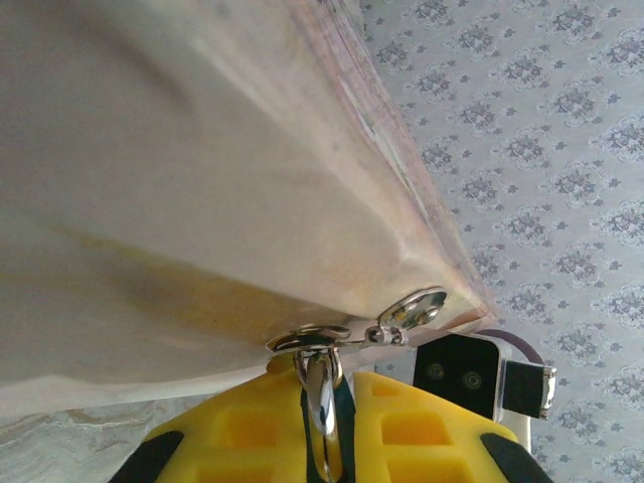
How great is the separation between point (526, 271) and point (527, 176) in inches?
5.64

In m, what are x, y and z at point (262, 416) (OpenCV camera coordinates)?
(-0.012, 0.031, 0.070)

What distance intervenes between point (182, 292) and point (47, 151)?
0.028 m

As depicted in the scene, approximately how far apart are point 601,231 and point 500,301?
172 mm

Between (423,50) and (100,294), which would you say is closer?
(100,294)

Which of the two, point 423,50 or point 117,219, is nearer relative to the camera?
point 117,219

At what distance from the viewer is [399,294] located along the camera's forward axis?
0.073 m

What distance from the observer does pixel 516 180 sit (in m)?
0.597

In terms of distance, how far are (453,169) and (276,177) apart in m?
0.624

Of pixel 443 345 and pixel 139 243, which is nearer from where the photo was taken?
pixel 139 243

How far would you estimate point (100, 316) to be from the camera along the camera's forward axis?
67mm

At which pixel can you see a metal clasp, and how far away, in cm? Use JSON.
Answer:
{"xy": [413, 307], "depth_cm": 7.8}

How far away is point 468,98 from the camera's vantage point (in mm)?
613

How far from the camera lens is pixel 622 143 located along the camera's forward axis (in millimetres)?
549

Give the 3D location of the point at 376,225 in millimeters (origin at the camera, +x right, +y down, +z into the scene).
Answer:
(7, -2, 58)

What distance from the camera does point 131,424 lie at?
193mm

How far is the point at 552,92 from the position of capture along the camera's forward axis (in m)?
0.575

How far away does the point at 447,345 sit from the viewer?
0.645ft
